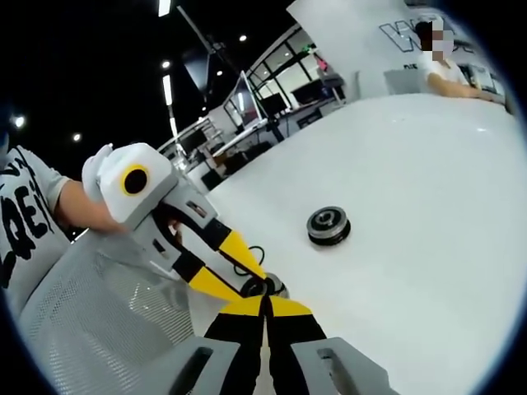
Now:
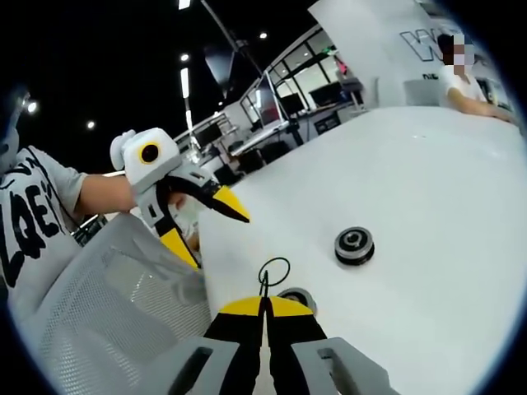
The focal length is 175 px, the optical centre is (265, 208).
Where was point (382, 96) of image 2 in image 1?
[363, 89]
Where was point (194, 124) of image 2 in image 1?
[179, 131]
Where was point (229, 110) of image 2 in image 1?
[213, 115]
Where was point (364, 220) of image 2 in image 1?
[340, 201]
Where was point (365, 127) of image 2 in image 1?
[344, 118]
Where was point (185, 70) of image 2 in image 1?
[167, 77]
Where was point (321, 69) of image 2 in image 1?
[302, 68]
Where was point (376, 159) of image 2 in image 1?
[353, 144]
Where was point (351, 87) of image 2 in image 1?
[332, 83]
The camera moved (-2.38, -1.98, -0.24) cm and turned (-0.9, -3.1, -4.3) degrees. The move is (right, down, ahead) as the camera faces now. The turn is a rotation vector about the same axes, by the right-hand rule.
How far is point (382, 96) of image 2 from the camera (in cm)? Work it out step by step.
In image 1: (363, 89)
Lens distortion: too large to triangulate
Estimated depth: about 132.9 cm
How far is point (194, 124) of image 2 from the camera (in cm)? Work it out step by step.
In image 1: (179, 131)
Lens distortion: too large to triangulate
Estimated depth: about 397.7 cm
